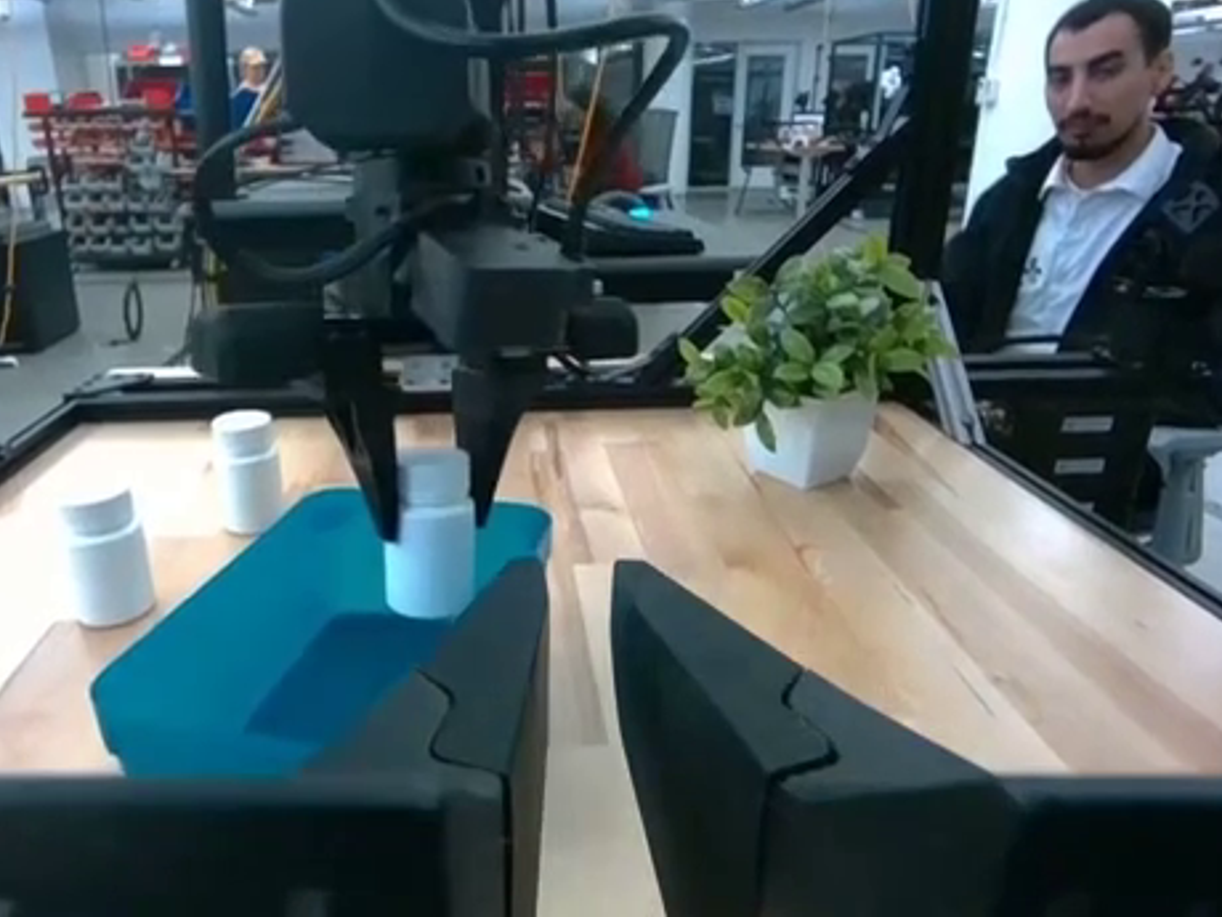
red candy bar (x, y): Not in view
